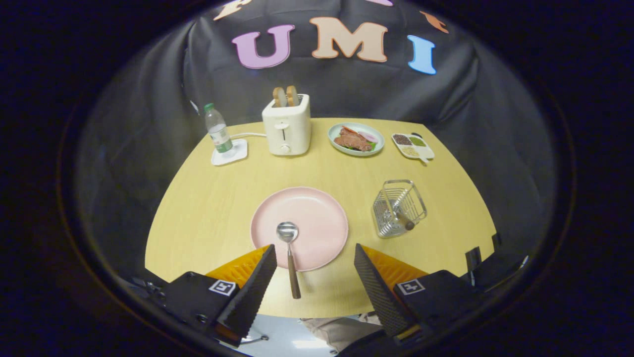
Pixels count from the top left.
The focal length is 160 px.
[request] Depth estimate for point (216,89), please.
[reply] ~0.547 m
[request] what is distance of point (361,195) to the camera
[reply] ~0.418 m
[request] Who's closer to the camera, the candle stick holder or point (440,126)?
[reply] This image doesn't seem to have a candle stick holder in it.
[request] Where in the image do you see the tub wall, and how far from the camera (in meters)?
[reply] I can't see the tub wall here.
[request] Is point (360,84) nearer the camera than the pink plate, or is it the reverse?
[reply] the pink plate
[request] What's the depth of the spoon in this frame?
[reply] ~0.290 m
